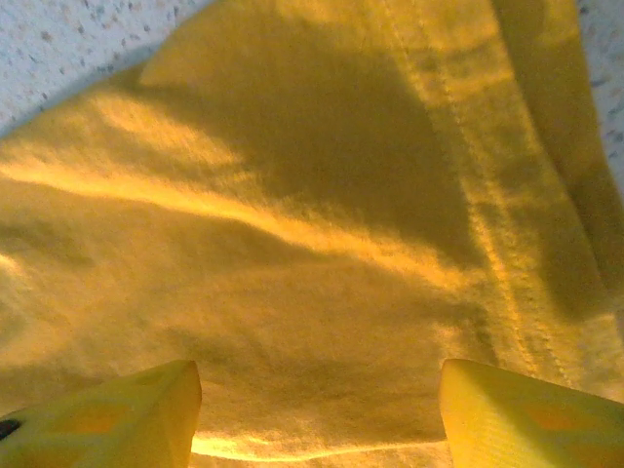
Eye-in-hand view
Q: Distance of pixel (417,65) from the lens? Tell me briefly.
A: About 4.0 in from the camera.
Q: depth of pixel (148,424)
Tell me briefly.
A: Looks like 2.7 in.
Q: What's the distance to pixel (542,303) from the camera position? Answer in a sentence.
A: It's roughly 4.0 in from the lens.
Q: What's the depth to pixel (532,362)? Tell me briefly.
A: Maybe 4.1 in.
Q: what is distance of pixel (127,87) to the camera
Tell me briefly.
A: 4.7 in from the camera.
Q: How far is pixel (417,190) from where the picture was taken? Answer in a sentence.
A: It's roughly 4.2 in from the lens.
